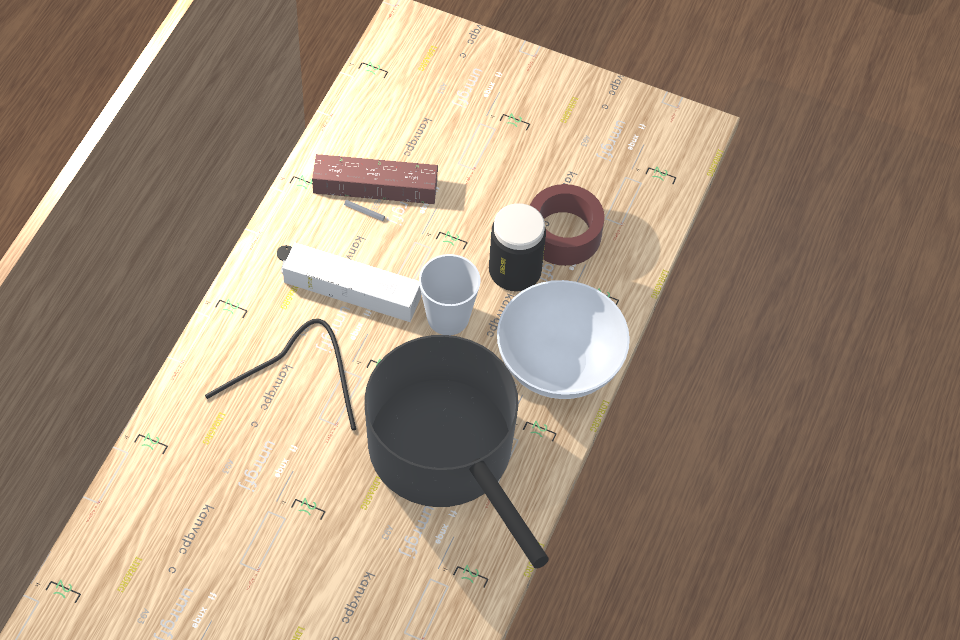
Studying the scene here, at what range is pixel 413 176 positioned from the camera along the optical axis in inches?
108.72

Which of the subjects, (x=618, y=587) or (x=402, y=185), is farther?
(x=618, y=587)

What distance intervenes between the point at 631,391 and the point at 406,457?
1.14 meters

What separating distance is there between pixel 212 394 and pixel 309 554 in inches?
10.69

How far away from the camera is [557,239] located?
8.864 ft

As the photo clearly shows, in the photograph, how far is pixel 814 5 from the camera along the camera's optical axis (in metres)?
4.15

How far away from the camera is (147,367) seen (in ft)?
10.17

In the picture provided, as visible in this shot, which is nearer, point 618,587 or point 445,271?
point 445,271

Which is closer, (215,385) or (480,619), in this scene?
(480,619)

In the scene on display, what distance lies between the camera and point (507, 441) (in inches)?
97.39

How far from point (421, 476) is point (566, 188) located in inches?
20.66

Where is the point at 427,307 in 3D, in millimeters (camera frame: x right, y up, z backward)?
(-72, 17, -2619)

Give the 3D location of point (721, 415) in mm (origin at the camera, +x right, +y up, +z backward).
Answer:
(456, -180, -3619)

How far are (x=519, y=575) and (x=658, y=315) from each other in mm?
1322

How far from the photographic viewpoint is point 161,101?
274.3 cm

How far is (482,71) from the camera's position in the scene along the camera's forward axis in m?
2.91

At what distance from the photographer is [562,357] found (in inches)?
104.46
